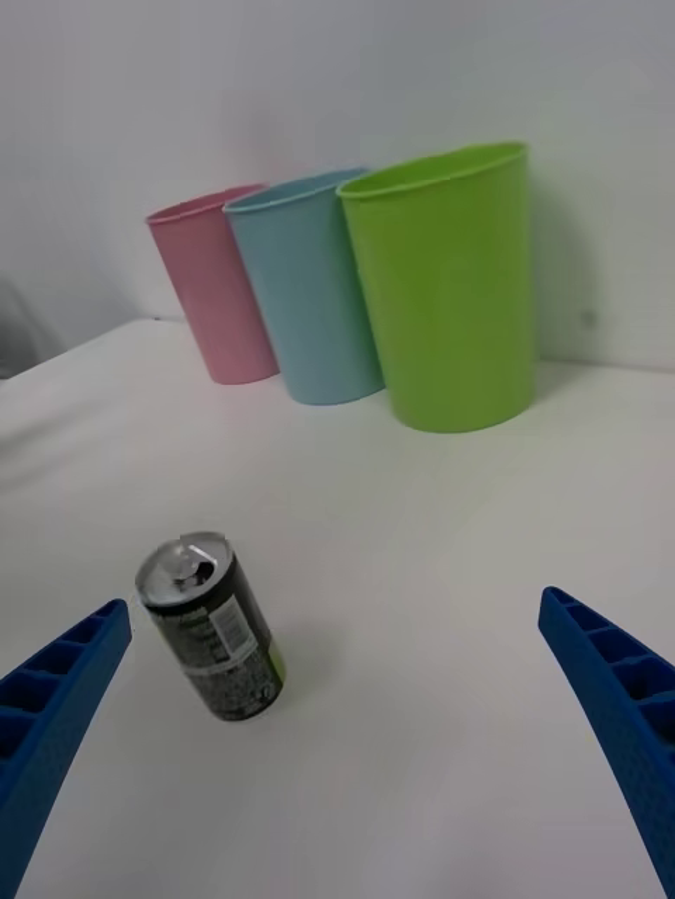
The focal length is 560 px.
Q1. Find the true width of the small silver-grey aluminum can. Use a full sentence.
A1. Width-wise, the small silver-grey aluminum can comes in at 5.0 centimeters.

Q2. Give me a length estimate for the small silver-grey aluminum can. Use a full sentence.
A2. The overall length of the small silver-grey aluminum can works out to 11.2 centimeters.

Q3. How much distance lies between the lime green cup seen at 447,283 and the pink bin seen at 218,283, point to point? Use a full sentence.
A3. A straight line from the lime green cup to the pink bin seen at 218,283 would be 32.6 centimeters long.

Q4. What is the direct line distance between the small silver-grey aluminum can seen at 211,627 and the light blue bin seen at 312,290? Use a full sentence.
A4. The vector from the small silver-grey aluminum can to the light blue bin seen at 312,290 has a length of 38.1 centimeters.

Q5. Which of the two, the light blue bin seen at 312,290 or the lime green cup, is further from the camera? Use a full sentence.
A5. When the light blue bin seen at 312,290 and the lime green cup are compared by camera distance, the farther is the light blue bin.

